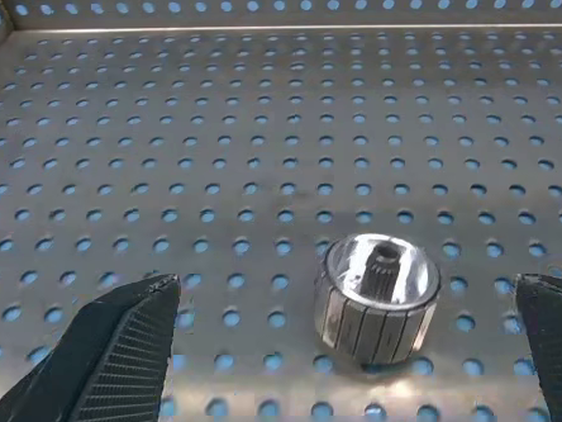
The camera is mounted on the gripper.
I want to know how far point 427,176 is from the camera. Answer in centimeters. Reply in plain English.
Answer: The range from the camera to point 427,176 is 22.2 cm.
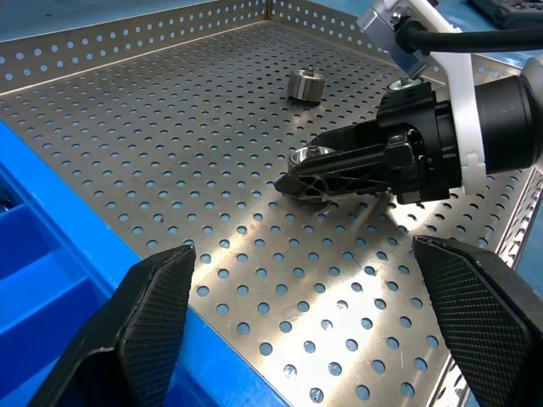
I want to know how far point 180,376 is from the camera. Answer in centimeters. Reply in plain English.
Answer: The range from the camera to point 180,376 is 9.7 cm.
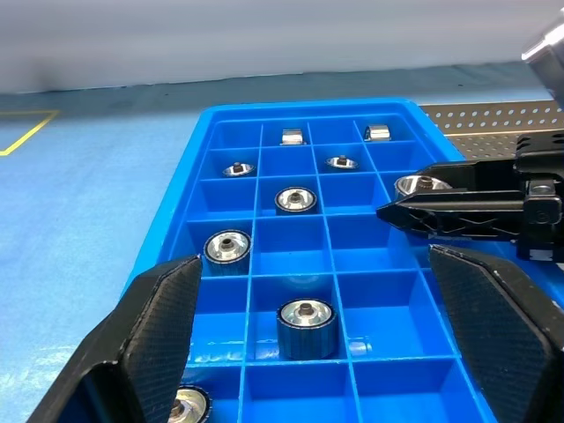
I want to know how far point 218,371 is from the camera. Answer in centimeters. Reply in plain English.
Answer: The range from the camera to point 218,371 is 16.3 cm.
